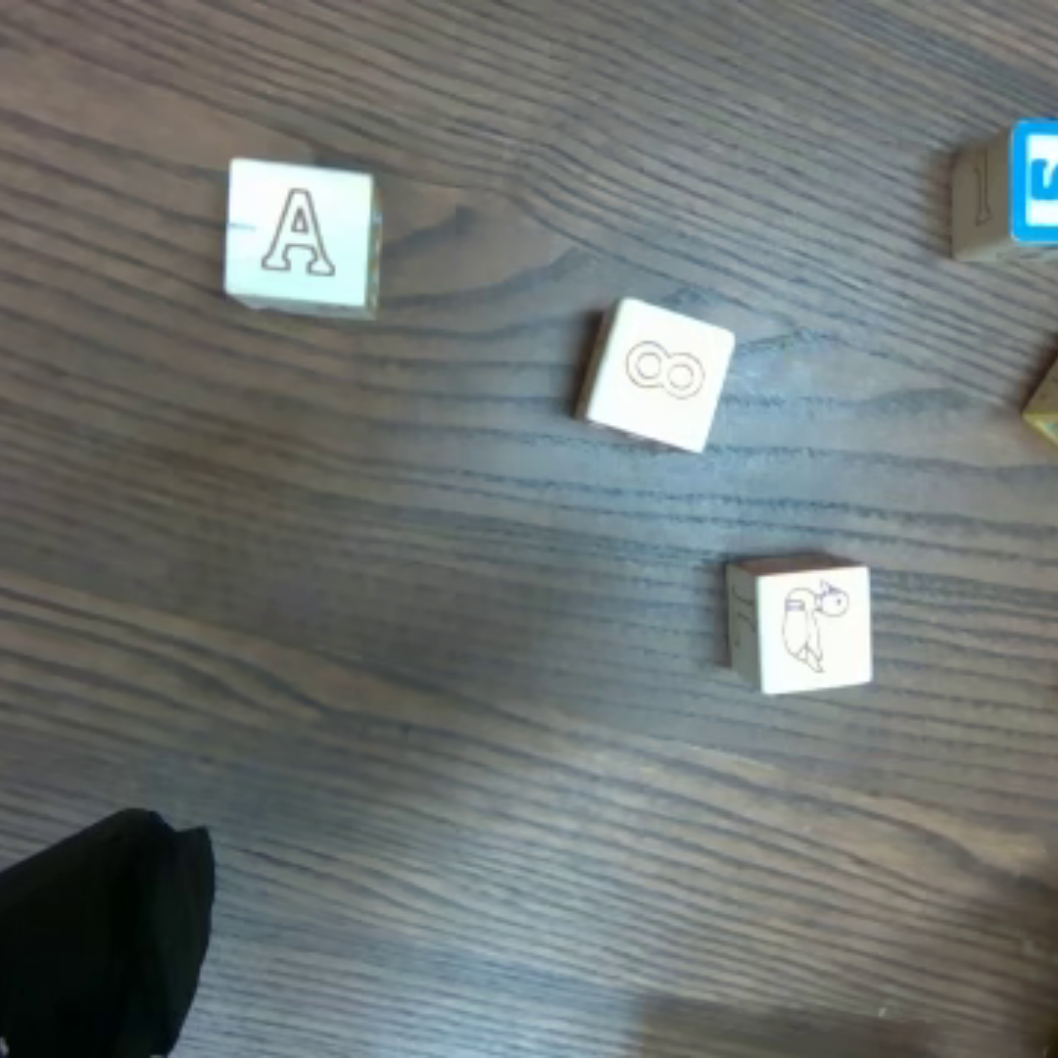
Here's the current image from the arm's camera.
Prompt: Checking: how far is the white-faced cube @ (301,210) from my camera right now?
Response: Estimated at 20.9 centimetres.

Prompt: Looking at the white-faced cube @ (301,210), how wide is it?
Response: About 3.2 centimetres, judging by the image.

